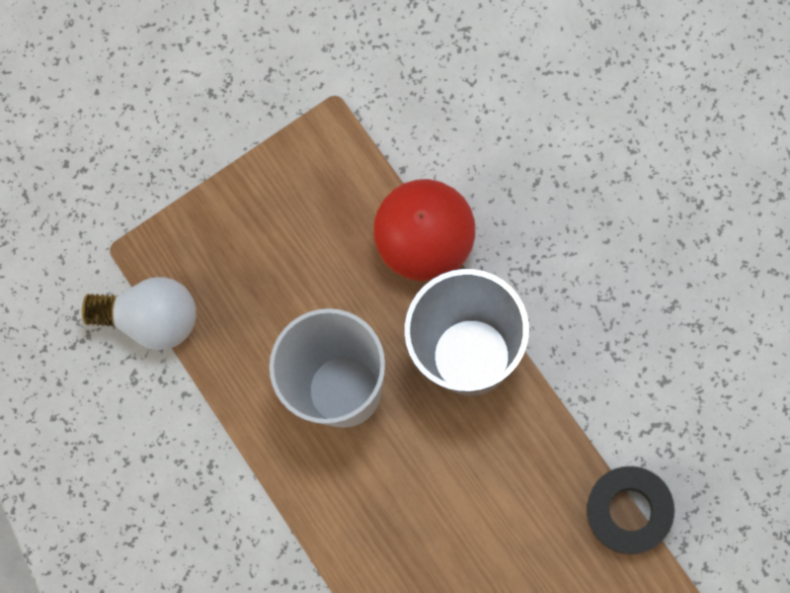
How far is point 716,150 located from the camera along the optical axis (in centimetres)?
121.5

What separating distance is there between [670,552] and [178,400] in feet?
1.316

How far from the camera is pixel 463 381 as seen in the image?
1.183 metres

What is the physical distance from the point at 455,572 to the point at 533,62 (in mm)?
418

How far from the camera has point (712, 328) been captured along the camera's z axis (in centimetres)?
118.3

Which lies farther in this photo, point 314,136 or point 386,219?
point 314,136

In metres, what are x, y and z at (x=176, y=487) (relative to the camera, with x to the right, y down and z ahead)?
(-0.172, 0.150, 1.190)

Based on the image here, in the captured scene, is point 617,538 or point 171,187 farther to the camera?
point 171,187

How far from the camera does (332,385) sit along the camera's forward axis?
46.91 inches

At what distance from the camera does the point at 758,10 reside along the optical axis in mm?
1239

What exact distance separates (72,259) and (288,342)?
9.26 inches

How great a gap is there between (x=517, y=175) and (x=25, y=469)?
459 mm

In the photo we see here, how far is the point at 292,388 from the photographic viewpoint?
1136 mm

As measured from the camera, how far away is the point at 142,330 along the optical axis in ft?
3.832

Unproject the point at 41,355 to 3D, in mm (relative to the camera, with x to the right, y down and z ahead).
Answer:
(-286, 48, 1224)

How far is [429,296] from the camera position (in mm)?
1113

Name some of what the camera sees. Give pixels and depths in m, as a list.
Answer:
- bulb [145,312]: 1.164 m
